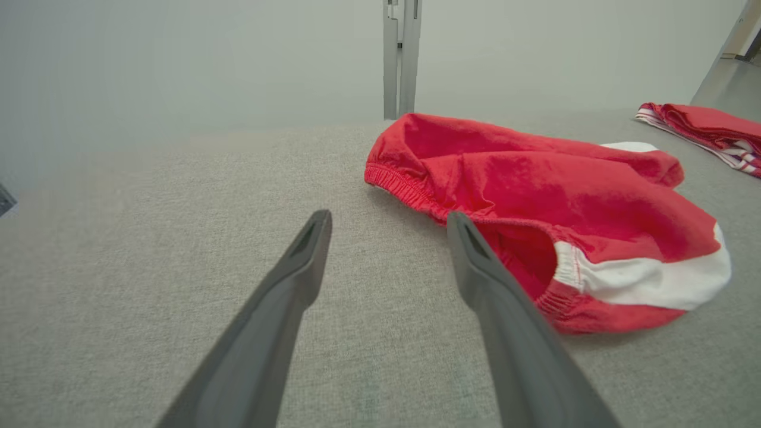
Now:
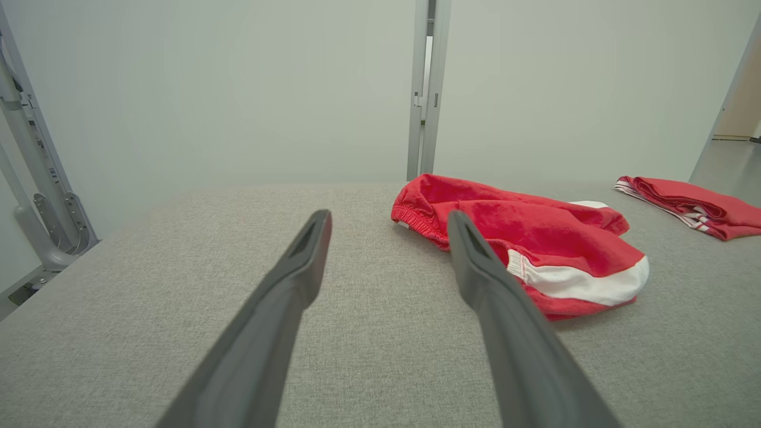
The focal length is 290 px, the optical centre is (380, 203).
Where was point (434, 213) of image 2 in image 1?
[427, 173]
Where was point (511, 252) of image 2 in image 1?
[560, 246]
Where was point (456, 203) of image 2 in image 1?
[459, 158]
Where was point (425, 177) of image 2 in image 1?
[411, 118]
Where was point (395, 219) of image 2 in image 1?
[370, 182]
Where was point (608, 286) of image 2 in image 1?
[688, 280]
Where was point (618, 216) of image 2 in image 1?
[675, 164]
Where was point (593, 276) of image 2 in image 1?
[663, 262]
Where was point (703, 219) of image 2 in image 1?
[748, 157]
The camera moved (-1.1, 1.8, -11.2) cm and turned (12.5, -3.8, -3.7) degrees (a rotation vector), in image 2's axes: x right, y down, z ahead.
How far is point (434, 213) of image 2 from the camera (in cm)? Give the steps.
In image 1: (427, 173)
Lens distortion: small
With the camera's turn undone = (427, 173) rotated by (-12.5, 3.8, 3.7) degrees = (447, 240)
Shift in y = 240 − 213 = 27 px
Pixels from centre = 240 − 203 = 37 px
Depth = (focal length × move down − pixels from centre × move ahead) / shift = (290 × 1.8 − 37 × (-11.2)) / 27 = (522 − (-414.4)) / 27 = 936.4 / 27 = 34.7 cm
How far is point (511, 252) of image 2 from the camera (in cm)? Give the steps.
In image 1: (560, 246)
Lens distortion: small
With the camera's turn undone = (560, 246) rotated by (-12.5, 3.8, 3.7) degrees = (595, 332)
Shift in x = 595 − 511 = 84 px
Pixels from centre = 595 − 380 = 215 px
Depth = (focal length × move right − pixels from centre × move ahead) / shift = (290 × (-1.1) − 215 × (-11.2)) / 84 = (-319 − (-2408)) / 84 = 2089 / 84 = 24.9 cm
